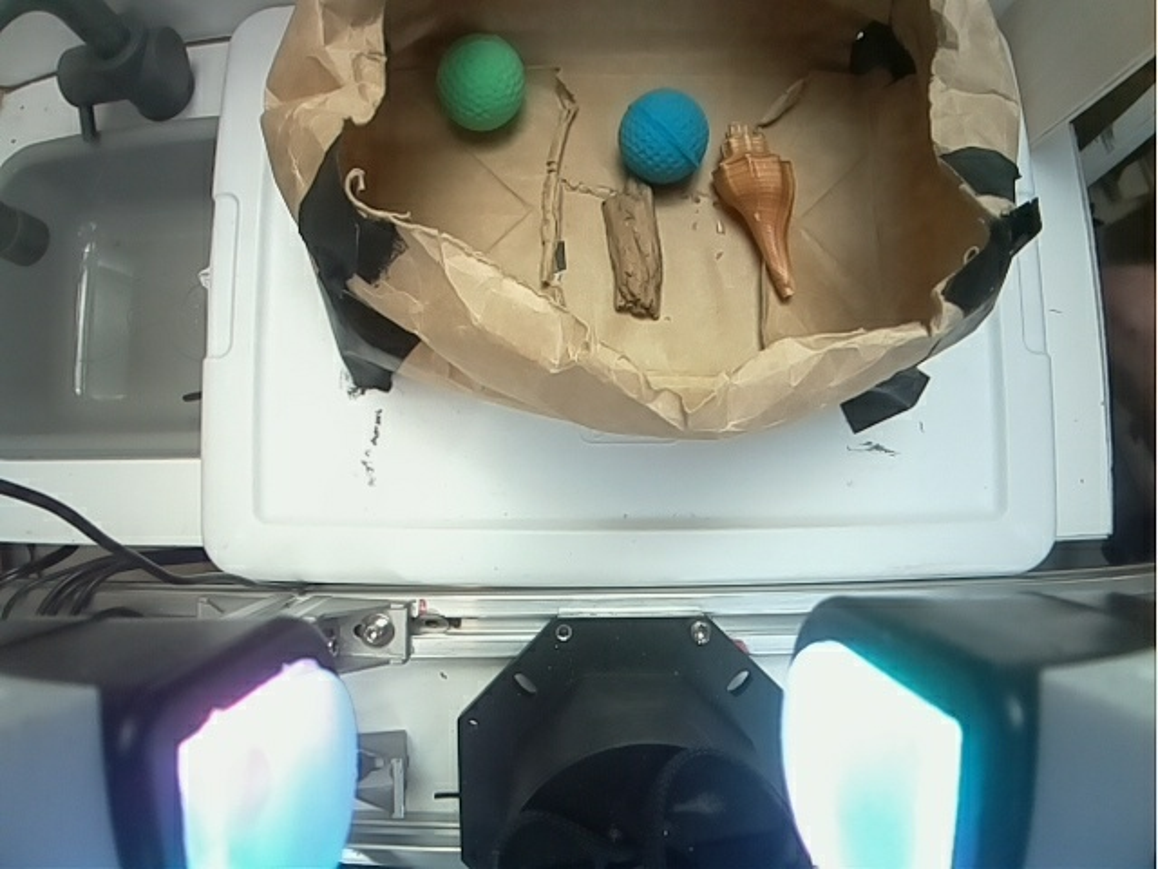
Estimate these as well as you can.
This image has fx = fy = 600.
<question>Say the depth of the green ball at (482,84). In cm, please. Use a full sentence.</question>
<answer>The z-distance from the camera to the green ball at (482,84) is 25.8 centimetres.</answer>
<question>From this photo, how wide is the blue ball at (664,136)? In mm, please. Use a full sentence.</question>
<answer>The physical width of the blue ball at (664,136) comes out to 40 millimetres.</answer>
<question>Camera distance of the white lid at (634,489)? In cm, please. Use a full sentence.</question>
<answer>The white lid at (634,489) lies at roughly 27.6 centimetres from the camera.</answer>
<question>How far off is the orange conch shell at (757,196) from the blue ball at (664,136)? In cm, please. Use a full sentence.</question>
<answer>Measured in 3D, the distance from the blue ball at (664,136) to the orange conch shell at (757,196) is 5.0 centimetres.</answer>
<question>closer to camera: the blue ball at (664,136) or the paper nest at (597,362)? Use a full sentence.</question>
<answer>Of the two, the blue ball at (664,136) and the paper nest at (597,362), the one nearest the camera is the paper nest.</answer>
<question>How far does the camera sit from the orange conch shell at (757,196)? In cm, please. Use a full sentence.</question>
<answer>Along the camera's viewing axis, the orange conch shell at (757,196) is 26.6 centimetres out.</answer>
